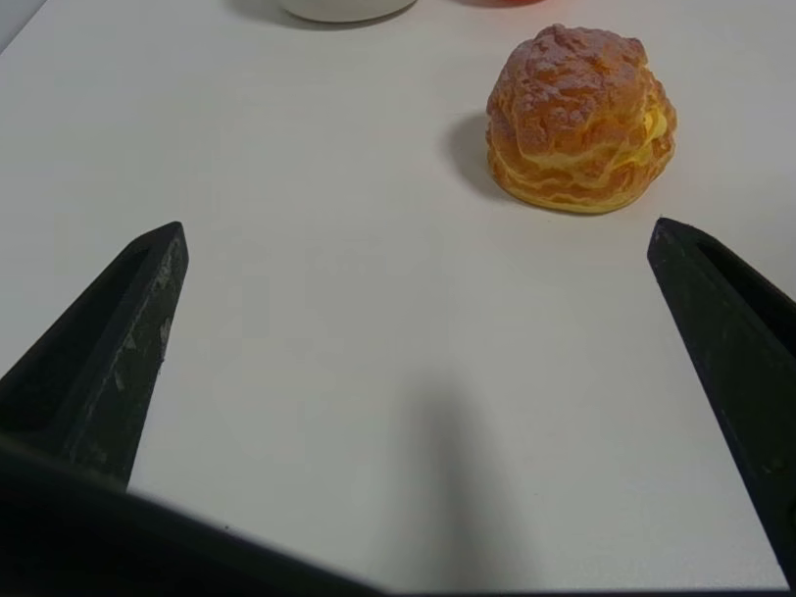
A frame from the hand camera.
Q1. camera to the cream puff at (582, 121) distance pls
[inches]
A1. approx. 8.8 inches

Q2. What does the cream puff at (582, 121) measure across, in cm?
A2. approx. 7.2 centimeters

